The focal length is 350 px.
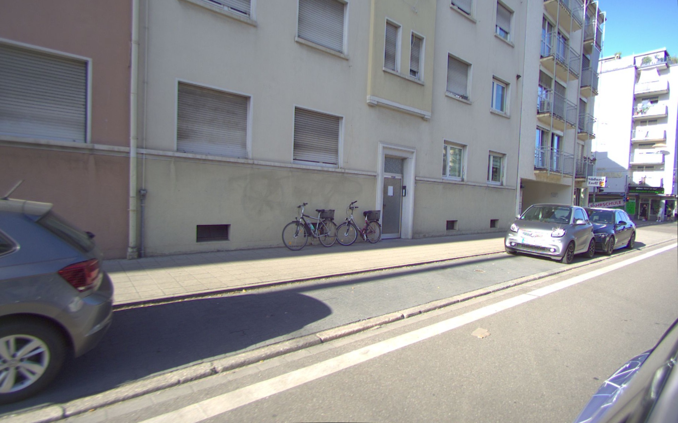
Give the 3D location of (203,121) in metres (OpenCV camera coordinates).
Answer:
(-2.88, -1.82, 7.71)

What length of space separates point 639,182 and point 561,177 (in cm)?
3270

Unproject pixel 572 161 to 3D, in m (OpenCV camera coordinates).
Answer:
(14.52, -2.69, 21.42)

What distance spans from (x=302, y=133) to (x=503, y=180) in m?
11.0

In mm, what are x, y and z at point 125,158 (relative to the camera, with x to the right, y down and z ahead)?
(-3994, -906, 6695)

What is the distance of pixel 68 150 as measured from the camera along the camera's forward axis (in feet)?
20.2

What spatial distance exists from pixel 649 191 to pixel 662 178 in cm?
193

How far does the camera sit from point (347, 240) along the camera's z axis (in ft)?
33.5

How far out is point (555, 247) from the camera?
30.4 feet

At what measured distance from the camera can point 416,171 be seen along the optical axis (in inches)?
474

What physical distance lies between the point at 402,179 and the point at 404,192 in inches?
16.7

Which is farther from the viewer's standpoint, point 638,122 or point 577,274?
point 638,122

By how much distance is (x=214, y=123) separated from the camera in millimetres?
7863

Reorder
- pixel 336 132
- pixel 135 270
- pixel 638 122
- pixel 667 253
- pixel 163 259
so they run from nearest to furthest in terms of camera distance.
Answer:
pixel 135 270 < pixel 163 259 < pixel 336 132 < pixel 667 253 < pixel 638 122

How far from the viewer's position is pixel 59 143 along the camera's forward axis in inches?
237

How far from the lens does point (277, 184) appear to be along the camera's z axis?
28.8 feet

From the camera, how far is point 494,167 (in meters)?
16.9

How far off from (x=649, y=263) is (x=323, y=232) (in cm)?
879

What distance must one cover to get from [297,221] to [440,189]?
6430 millimetres

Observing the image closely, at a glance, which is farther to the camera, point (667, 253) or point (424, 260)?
point (667, 253)

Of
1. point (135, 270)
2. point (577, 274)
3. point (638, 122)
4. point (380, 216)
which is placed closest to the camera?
point (135, 270)

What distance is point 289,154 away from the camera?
352 inches
